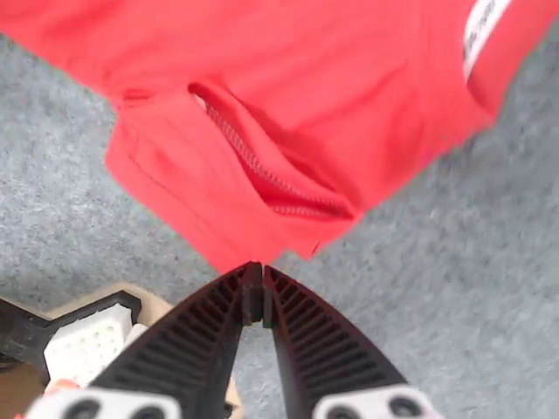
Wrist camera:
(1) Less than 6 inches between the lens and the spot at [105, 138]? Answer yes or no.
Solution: No.
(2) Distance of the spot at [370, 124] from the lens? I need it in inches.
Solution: 7.1
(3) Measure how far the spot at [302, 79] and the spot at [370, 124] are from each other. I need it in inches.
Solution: 1.5
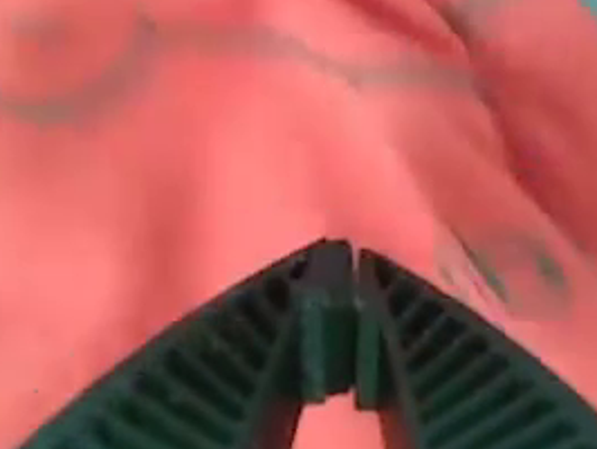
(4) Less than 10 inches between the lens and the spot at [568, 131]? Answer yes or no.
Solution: Yes.
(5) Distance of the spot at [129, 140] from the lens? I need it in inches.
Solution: 5.9
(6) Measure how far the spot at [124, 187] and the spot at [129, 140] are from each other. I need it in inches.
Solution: 0.3
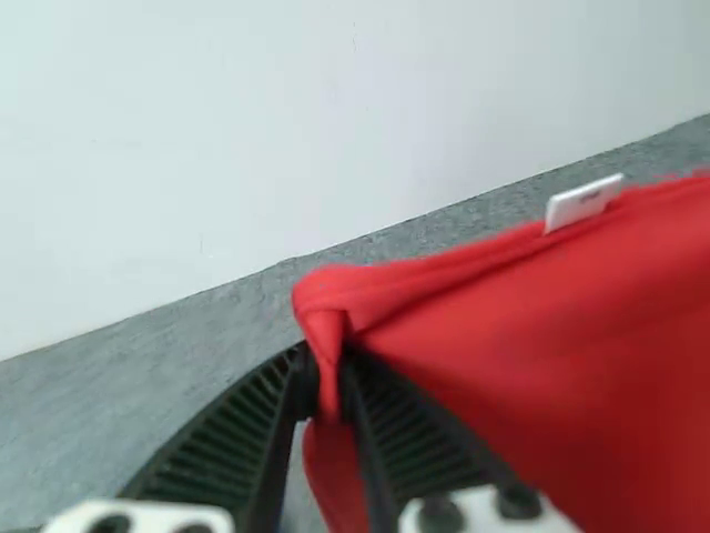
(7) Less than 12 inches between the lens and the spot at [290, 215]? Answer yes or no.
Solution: No.
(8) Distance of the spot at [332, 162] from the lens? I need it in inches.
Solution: 17.5
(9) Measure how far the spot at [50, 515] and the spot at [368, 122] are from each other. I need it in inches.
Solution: 15.9
